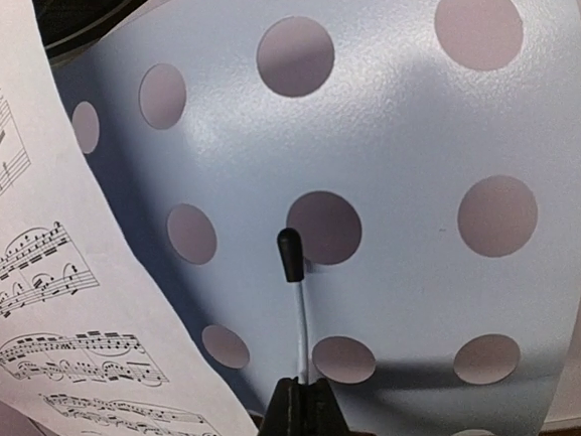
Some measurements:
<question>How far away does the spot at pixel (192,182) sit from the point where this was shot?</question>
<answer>97 mm</answer>
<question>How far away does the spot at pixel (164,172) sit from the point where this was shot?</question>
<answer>100 mm</answer>
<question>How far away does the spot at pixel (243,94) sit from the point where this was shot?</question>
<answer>83 mm</answer>
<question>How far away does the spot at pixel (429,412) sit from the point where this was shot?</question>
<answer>97 mm</answer>
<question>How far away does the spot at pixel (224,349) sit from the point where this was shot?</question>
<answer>119 mm</answer>
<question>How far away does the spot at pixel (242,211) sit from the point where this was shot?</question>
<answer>94 mm</answer>
